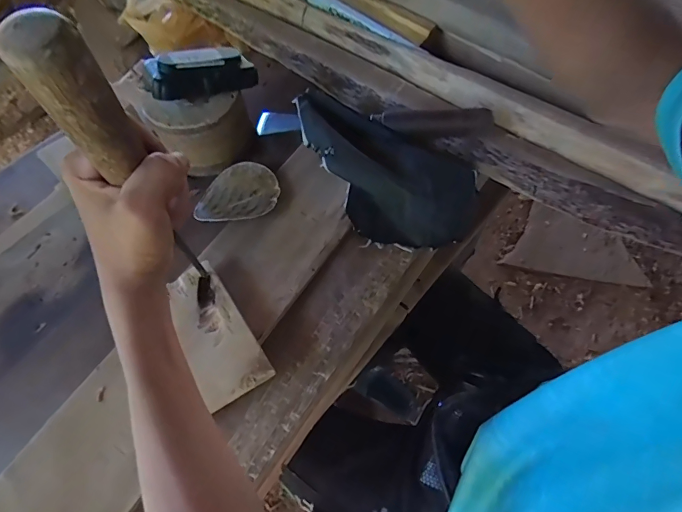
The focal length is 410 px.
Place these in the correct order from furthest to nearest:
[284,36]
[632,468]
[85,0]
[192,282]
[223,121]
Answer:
[85,0], [284,36], [223,121], [192,282], [632,468]

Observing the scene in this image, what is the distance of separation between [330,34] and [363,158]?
0.753 ft

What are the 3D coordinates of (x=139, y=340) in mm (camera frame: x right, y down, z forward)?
(-115, 48, 233)

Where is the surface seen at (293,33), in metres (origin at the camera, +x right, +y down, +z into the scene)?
(-0.064, -0.298, 0.546)

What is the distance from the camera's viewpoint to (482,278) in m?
1.184

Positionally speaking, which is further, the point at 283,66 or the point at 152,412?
the point at 283,66

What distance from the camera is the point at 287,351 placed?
1.201 ft

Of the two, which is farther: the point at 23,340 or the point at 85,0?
the point at 85,0

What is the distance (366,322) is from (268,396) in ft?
0.355

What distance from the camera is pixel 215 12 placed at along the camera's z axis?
585 mm

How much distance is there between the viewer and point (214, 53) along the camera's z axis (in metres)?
0.415

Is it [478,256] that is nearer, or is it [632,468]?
[632,468]

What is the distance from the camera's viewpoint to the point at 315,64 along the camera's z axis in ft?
1.703

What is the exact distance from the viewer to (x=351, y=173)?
410 millimetres

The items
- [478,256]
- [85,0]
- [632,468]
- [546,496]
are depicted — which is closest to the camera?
[632,468]

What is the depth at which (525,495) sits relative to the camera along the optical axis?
10.94 inches

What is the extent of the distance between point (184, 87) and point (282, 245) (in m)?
0.185

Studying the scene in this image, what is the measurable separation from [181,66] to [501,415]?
422mm

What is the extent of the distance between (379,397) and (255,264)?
770 mm

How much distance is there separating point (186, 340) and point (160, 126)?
8.58 inches

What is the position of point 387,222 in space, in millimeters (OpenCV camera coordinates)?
(49, -35, 426)

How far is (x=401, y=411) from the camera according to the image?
1.040 m

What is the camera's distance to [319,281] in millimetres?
397
